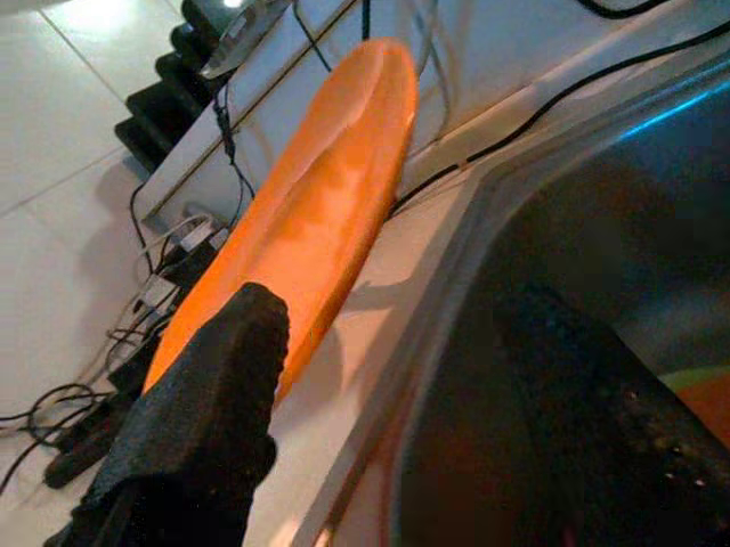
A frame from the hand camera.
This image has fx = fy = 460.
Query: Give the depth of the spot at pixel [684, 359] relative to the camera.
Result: Around 12.9 in
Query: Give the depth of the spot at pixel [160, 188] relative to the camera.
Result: Around 30.2 in
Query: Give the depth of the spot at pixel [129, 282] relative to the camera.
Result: Around 31.4 in
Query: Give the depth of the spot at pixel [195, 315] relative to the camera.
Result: Around 11.2 in
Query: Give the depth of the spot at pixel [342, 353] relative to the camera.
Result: Around 13.5 in
